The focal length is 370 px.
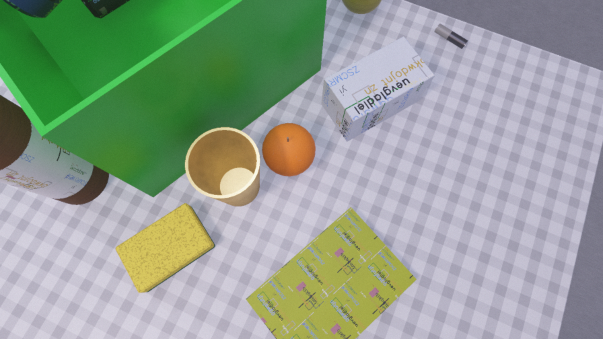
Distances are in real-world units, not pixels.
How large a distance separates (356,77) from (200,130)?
205 millimetres

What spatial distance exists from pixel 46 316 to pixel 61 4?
46.6 cm

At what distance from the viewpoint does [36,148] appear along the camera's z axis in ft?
1.197

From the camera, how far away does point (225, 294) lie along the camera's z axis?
17.95 inches

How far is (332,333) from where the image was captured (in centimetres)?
43.2

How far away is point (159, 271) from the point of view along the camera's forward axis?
1.444 feet

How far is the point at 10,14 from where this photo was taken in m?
0.501

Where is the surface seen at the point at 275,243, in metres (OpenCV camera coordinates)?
(-0.034, 0.096, 0.474)

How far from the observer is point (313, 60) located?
507 millimetres

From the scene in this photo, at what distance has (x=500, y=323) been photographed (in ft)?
1.462

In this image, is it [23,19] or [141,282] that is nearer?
[141,282]

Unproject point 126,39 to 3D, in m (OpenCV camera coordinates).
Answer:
(-0.267, -0.199, 0.560)

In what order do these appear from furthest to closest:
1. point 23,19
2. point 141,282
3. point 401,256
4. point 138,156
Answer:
point 23,19
point 401,256
point 141,282
point 138,156

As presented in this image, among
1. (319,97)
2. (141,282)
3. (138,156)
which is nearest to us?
(138,156)

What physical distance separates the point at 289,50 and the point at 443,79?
0.816 ft

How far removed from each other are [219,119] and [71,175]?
0.182m

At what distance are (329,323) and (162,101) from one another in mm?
310

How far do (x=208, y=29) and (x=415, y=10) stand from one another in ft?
1.284

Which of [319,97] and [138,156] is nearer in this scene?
[138,156]

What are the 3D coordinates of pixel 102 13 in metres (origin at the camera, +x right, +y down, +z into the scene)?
(-0.294, -0.231, 0.540)

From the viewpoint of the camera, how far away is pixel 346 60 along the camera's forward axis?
1.810ft

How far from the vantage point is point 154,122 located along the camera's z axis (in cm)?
36.5
